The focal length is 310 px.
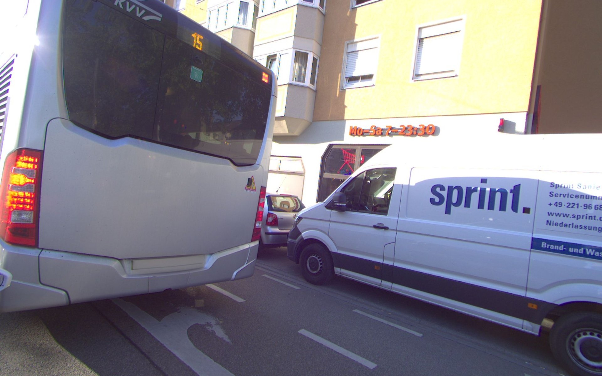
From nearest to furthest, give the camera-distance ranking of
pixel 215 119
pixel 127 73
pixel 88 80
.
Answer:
pixel 88 80
pixel 127 73
pixel 215 119

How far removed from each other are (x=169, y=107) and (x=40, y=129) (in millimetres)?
955

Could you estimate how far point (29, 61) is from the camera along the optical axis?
6.95ft

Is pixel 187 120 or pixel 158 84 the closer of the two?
pixel 158 84

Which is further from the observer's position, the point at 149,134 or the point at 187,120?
the point at 187,120

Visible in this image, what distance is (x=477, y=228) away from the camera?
3.90 metres

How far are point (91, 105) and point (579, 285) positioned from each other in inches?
193

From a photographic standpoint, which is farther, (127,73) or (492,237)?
(492,237)

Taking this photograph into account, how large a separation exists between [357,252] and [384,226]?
608mm

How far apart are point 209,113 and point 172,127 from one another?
0.43 meters

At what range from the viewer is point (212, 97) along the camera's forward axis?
10.5 ft

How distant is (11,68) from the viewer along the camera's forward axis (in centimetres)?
236

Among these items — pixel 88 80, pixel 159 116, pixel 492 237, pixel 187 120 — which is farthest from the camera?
pixel 492 237

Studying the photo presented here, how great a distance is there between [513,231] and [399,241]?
4.55 ft

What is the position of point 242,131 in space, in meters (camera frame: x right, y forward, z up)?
(-0.69, 3.57, 0.72)

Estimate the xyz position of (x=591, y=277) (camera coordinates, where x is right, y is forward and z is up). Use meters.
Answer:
(2.98, 3.18, -0.81)

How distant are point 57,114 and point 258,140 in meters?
1.99

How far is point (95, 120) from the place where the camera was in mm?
2419

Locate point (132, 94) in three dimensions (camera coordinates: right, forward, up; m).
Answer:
(-1.43, 2.61, 0.83)

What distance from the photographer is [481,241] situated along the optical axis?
385 centimetres

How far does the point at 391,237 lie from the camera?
4.56m

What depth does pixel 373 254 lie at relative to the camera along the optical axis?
15.5 ft

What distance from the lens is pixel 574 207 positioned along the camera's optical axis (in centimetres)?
331
